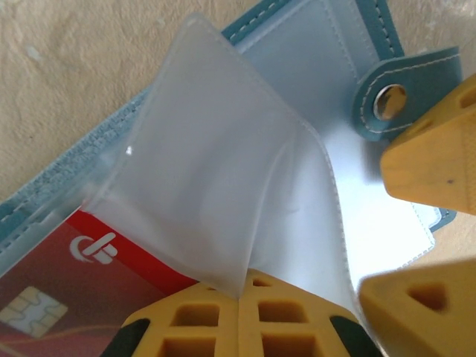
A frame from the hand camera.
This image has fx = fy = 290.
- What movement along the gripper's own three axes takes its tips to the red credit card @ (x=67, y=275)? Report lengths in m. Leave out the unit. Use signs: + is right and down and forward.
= (-0.038, -0.024, -0.021)
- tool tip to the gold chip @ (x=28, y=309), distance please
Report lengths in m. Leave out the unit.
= 0.056
